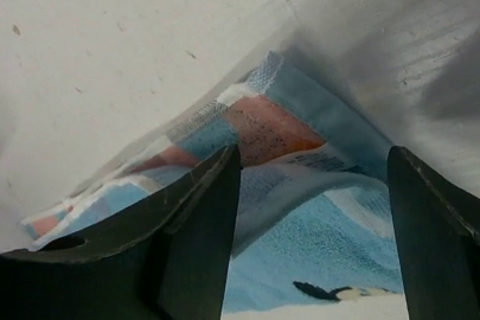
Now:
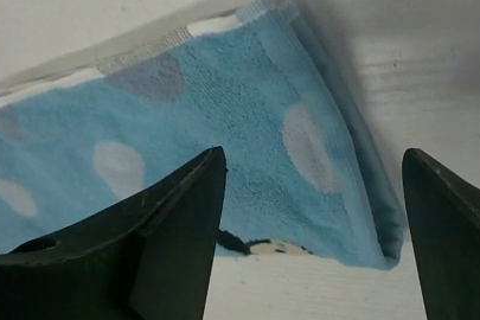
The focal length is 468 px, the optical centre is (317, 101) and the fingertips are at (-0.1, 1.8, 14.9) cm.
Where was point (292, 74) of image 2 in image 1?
[315, 119]
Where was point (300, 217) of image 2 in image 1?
[368, 262]
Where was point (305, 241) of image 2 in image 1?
[381, 284]
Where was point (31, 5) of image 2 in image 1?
[89, 106]
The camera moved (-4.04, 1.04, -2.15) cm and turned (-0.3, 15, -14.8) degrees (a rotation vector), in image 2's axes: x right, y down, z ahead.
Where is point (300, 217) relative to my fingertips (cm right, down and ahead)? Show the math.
In image 1: (368, 262)
Lens distortion: small
Without the rotation = (368, 262) rotated by (0.3, -15, 14.8) degrees = (203, 254)
Parallax in x = 203 - 300 = -97 px
Pixels from centre = 203 - 317 = -114 px
Depth = (focal length * move right - pixels from centre * move ahead) / parallax = (468 * (-4.04) - (-114) * (-2.15)) / (-97) = (-1890.72 - 245.1) / (-97) = -2135.82 / (-97) = 22.0 cm
Right of the camera = (x - centre x) * depth / focal length = (300 - 317) * 22.0 / 468 = -0.8 cm
Down from the camera = (y - centre y) * depth / focal length = (217 - 101) * 22.0 / 468 = 5.5 cm
From the fingertips = (right, down, depth) - fingertips = (-0.8, 5.5, 22.0) - (-0.1, 1.8, 14.9) = (-0.7, 3.7, 7.1) cm
Between the fingers? no
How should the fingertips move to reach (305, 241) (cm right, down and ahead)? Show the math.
In image 1: (381, 284)
Lens distortion: small
Without the rotation = (381, 284) rotated by (0.3, -15, 14.8) degrees = (210, 278)
Parallax in x = 210 - 305 = -95 px
Pixels from centre = 210 - 317 = -107 px
Depth = (focal length * move right - pixels from centre * move ahead) / parallax = (468 * (-4.04) - (-107) * (-2.15)) / (-95) = (-1890.72 - 230.05) / (-95) = -2120.77 / (-95) = 22.3 cm
Right of the camera = (x - centre x) * depth / focal length = (305 - 317) * 22.3 / 468 = -0.6 cm
Down from the camera = (y - centre y) * depth / focal length = (241 - 101) * 22.3 / 468 = 6.7 cm
From the fingertips = (right, down, depth) - fingertips = (-0.6, 6.7, 22.3) - (-0.1, 1.8, 14.9) = (-0.5, 4.9, 7.4) cm
Between the fingers? no
